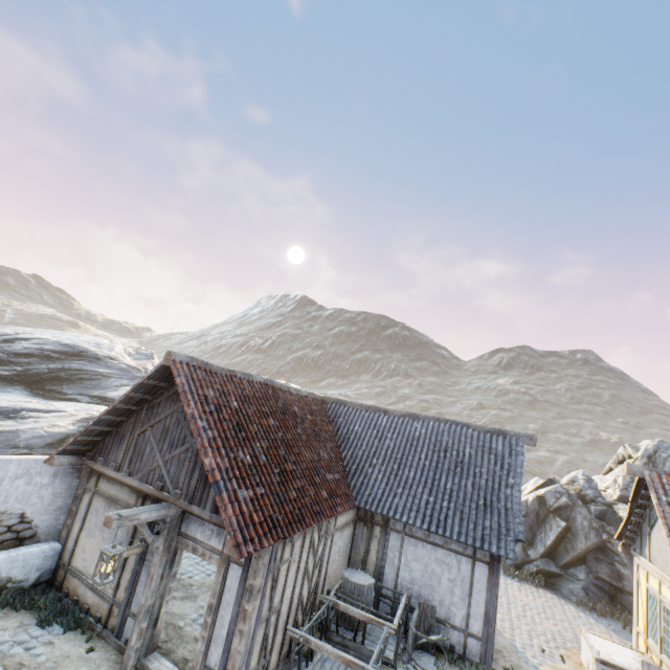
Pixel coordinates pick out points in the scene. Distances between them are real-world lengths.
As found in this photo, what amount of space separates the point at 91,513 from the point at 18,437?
181 inches

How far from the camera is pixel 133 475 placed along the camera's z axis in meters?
7.68

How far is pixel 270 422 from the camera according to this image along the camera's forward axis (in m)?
9.12

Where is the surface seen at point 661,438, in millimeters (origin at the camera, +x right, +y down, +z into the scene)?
(67167, 21239, 69000)

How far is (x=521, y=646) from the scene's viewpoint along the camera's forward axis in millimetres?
9984

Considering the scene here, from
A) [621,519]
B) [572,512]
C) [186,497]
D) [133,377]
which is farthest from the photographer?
[133,377]

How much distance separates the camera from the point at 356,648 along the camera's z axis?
7.88 meters

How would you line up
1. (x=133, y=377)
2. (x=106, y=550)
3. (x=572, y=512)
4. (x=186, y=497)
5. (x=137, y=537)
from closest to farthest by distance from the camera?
1. (x=106, y=550)
2. (x=186, y=497)
3. (x=137, y=537)
4. (x=572, y=512)
5. (x=133, y=377)

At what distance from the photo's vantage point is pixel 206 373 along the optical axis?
8078 millimetres

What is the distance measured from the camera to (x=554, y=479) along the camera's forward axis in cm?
1816

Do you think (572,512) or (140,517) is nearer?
(140,517)

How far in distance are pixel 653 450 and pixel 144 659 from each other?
830 inches

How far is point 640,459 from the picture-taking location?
52.7ft

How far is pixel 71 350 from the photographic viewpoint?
20797mm

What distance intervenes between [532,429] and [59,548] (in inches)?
2895

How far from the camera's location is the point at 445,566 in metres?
9.49

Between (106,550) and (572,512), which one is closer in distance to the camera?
(106,550)

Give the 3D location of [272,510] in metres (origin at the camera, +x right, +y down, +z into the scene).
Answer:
(-1.26, 3.56, 6.80)

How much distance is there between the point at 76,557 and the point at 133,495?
2110 millimetres

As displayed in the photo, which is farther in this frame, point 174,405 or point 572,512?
point 572,512

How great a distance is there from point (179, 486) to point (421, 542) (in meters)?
7.11

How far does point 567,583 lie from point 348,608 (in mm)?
12665

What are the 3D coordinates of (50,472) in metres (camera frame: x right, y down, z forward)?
(-7.13, 3.45, 8.41)
